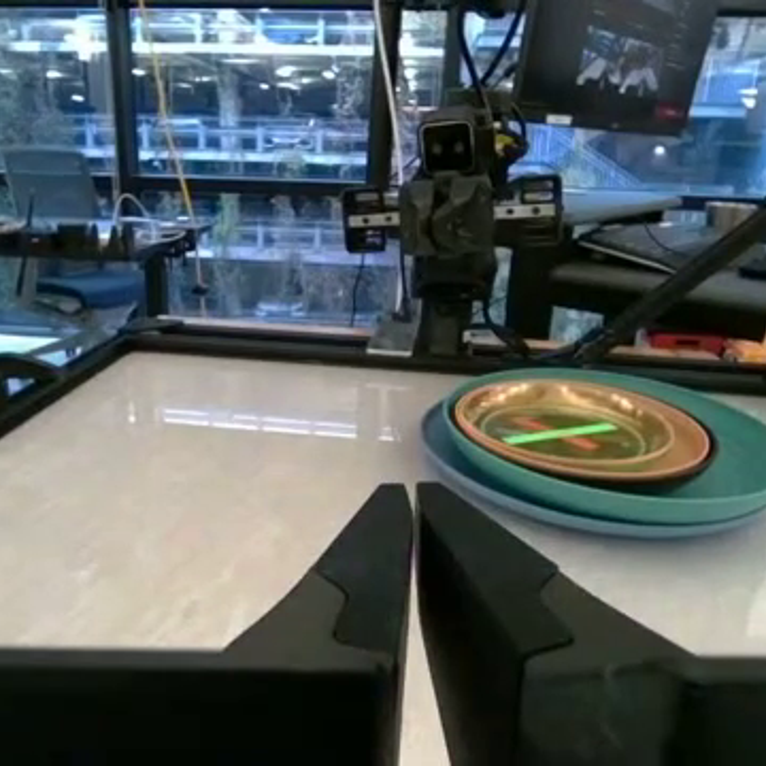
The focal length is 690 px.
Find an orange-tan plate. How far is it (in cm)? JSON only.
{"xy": [588, 433], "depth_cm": 53.4}
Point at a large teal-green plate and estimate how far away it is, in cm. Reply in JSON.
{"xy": [745, 479], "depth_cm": 46.5}
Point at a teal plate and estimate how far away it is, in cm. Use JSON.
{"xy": [537, 511], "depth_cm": 44.2}
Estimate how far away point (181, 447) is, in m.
0.552
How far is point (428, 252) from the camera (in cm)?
57.5
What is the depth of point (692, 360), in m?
0.781
